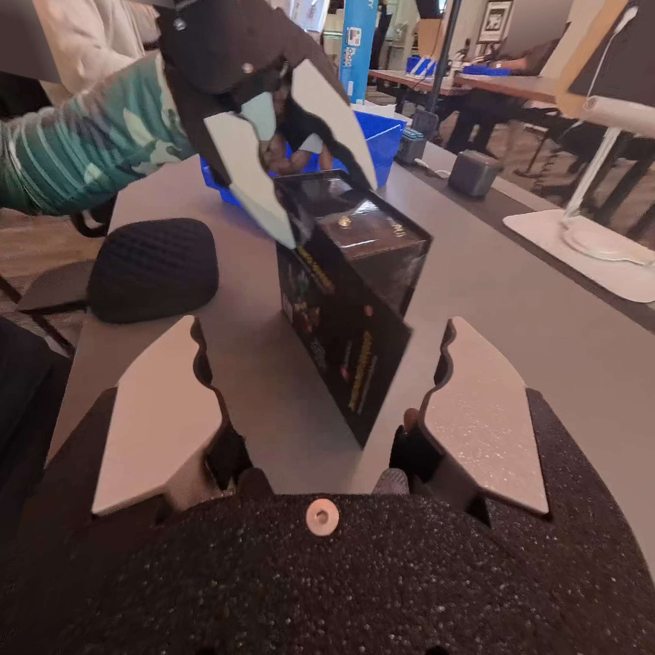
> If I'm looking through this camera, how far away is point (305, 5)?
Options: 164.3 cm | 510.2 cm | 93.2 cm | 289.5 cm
93.2 cm
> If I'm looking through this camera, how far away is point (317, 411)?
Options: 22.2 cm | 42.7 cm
22.2 cm
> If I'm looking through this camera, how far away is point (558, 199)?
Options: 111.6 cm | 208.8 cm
208.8 cm
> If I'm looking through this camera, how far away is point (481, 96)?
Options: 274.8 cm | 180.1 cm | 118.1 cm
180.1 cm
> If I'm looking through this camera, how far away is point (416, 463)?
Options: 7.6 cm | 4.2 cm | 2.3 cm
7.6 cm
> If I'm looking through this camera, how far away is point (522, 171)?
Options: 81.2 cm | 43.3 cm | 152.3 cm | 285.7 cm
285.7 cm
